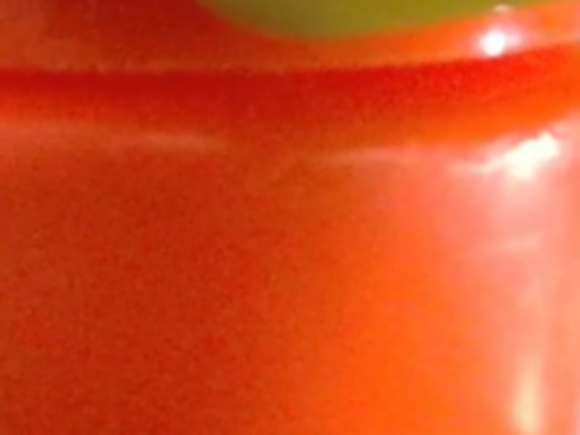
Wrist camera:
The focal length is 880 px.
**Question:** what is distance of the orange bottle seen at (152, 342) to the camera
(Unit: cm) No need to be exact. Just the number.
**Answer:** 5

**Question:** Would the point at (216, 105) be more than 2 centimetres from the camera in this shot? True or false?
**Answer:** true

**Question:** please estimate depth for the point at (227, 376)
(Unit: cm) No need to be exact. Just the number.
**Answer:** 5

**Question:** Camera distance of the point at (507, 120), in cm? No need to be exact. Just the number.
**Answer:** 5

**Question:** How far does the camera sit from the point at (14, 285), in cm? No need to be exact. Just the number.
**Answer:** 4

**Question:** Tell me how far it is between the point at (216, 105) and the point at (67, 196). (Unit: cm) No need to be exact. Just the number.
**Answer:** 1

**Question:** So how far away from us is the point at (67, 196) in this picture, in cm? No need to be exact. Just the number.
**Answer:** 4

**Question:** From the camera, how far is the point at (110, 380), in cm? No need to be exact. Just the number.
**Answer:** 5

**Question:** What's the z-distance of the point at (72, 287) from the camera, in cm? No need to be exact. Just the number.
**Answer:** 4

